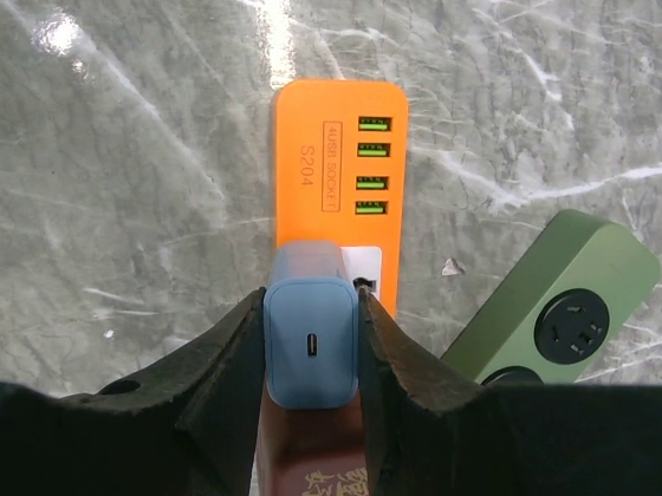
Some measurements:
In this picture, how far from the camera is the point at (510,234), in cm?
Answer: About 22.5 centimetres
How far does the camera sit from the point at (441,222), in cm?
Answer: About 21.8 centimetres
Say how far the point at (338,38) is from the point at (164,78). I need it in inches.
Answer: About 2.8 inches
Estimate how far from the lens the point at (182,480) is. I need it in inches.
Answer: About 2.5 inches
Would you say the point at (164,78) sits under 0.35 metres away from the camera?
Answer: Yes
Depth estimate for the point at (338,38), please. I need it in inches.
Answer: About 7.4 inches
